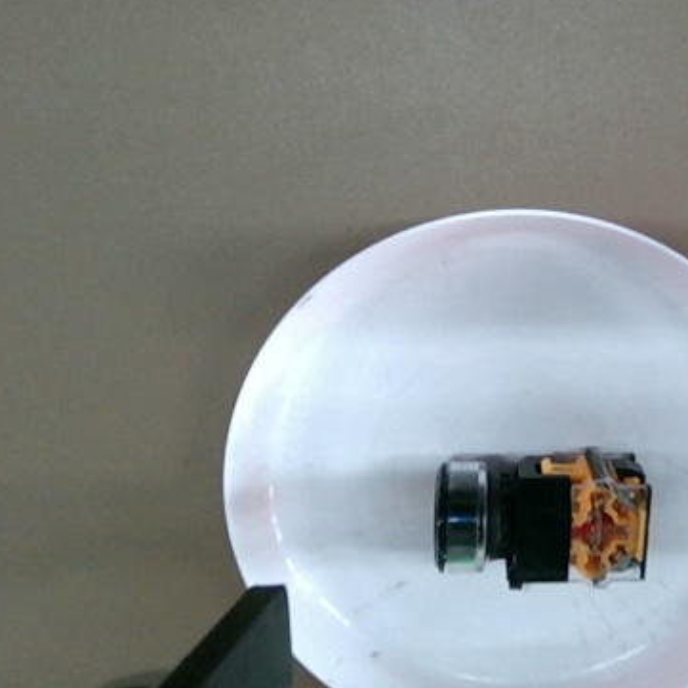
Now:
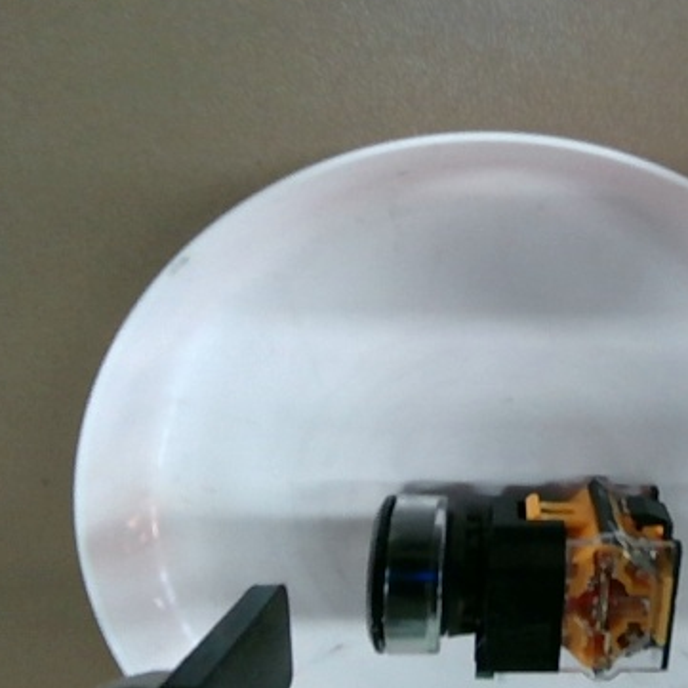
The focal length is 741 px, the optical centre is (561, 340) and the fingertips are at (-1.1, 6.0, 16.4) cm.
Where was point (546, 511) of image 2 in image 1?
[555, 469]
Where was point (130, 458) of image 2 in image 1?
[257, 441]
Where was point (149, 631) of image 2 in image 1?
[267, 566]
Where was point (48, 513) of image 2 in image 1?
[188, 484]
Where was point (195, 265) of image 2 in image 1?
[312, 304]
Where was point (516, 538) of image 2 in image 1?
[535, 488]
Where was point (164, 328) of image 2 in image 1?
[287, 348]
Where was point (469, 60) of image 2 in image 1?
[496, 157]
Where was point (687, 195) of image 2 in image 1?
[647, 248]
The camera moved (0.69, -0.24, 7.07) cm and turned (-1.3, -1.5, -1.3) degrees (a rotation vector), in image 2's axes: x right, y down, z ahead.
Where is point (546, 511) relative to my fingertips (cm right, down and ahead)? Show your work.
In image 1: (555, 469)
Lens distortion: small
With the camera's turn undone = (555, 469) rotated by (1.3, 1.5, 1.3) degrees = (572, 452)
Disparity in y = 452 - 511 = -59 px
Pixels from centre = 452 - 340 = 112 px
Depth = (focal length × move down - pixels from centre × move ahead) / disparity = (741 × (-0.24) - 112 × 7.07) / (-59) = (-177.84 - 791.84) / (-59) = -969.68 / (-59) = 16.4 cm
Right of the camera = (x - centre x) × depth / focal length = (546 - 561) × 16.4 / 741 = -0.3 cm
Down from the camera = (y - centre y) × depth / focal length = (511 - 340) × 16.4 / 741 = 3.8 cm
From the fingertips = (right, down, depth) - fingertips = (-0.3, 3.8, 16.4) - (-1.1, 6.0, 16.4) = (0.8, -2.2, 0.0) cm
Is that point where the fingertips would close? no
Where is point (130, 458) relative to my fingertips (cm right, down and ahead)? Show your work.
In image 1: (257, 441)
Lens distortion: small
With the camera's turn undone = (257, 441) rotated by (1.3, 1.5, 1.3) degrees = (278, 416)
Disparity in x = 278 - 130 = 148 px
Pixels from centre = 278 - 561 = -283 px
Depth = (focal length × move right - pixels from centre × move ahead) / disparity = (741 × 0.69 - (-283) × 7.07) / 148 = (511.29 - (-2000.81)) / 148 = 2512.1 / 148 = 17.0 cm
Right of the camera = (x - centre x) × depth / focal length = (130 - 561) × 17.0 / 741 = -9.9 cm
Down from the camera = (y - centre y) × depth / focal length = (458 - 340) × 17.0 / 741 = 2.7 cm
From the fingertips = (right, down, depth) - fingertips = (-9.9, 2.7, 17.0) - (-1.1, 6.0, 16.4) = (-8.8, -3.3, 0.6) cm
Is that point where the fingertips would close? no
